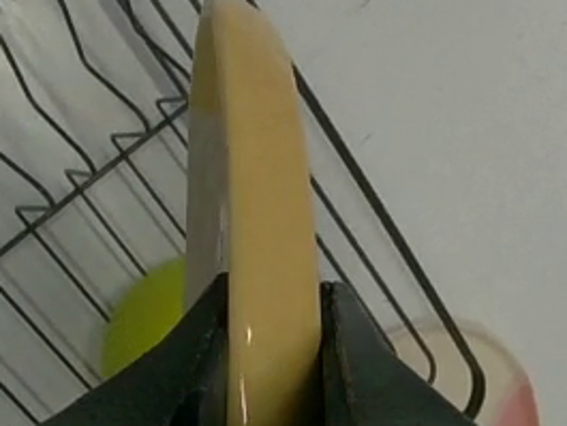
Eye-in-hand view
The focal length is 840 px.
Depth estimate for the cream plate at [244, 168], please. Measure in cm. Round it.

Roughly 12 cm.

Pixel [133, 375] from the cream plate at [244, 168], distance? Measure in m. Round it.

That's roughly 0.04 m.

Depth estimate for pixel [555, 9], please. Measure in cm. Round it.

Depth: 60 cm.

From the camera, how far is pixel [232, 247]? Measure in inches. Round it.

The camera is 5 in from pixel [232, 247].

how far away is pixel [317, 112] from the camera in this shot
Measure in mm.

It's about 498 mm away.

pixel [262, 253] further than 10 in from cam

no

